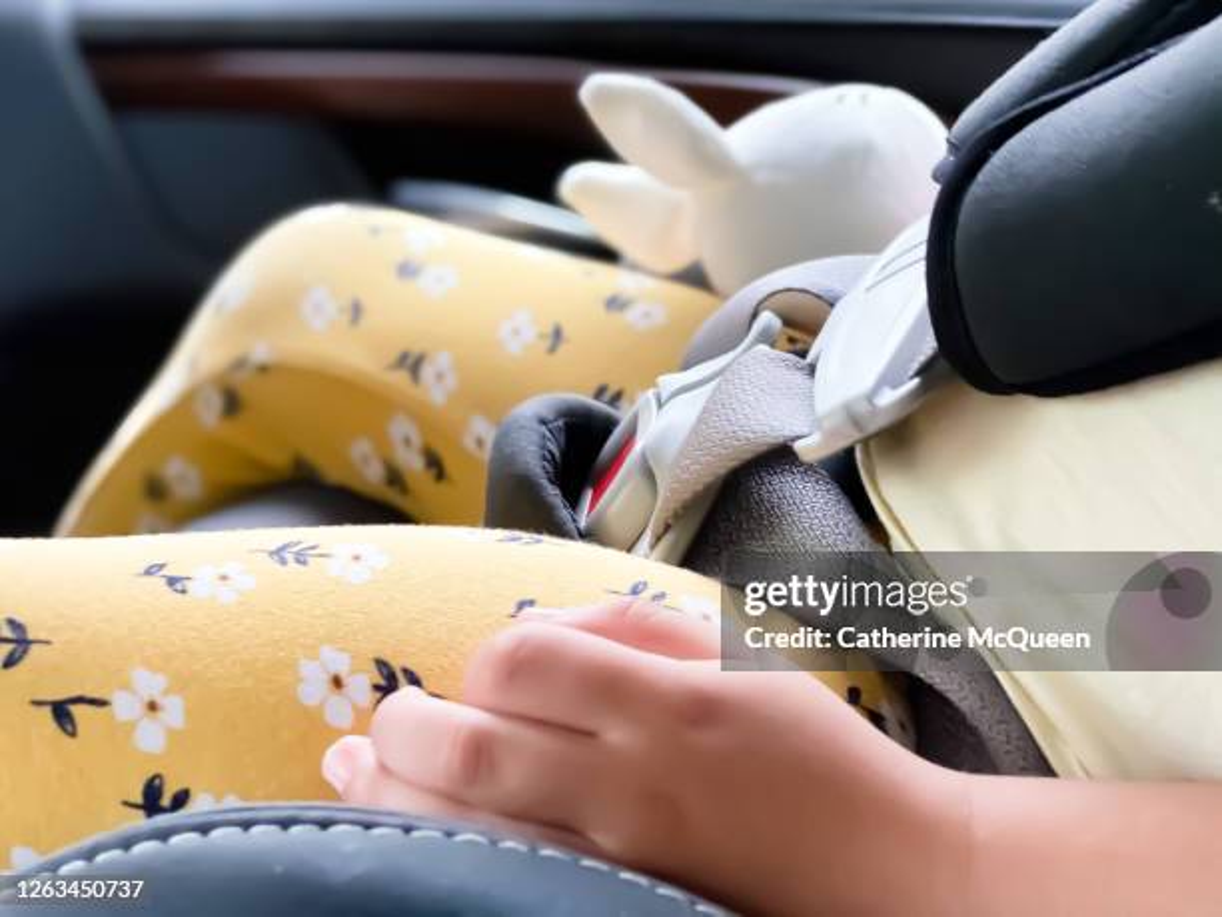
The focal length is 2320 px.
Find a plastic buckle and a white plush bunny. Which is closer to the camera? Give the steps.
Plastic buckle: at (873, 352), depth ≈ 57.7 cm
White plush bunny: at (751, 178), depth ≈ 74.8 cm
Depths: 57.7 < 74.8
Closer: plastic buckle
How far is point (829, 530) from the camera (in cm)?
57.6
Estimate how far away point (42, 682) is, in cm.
56.1
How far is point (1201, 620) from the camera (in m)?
0.533
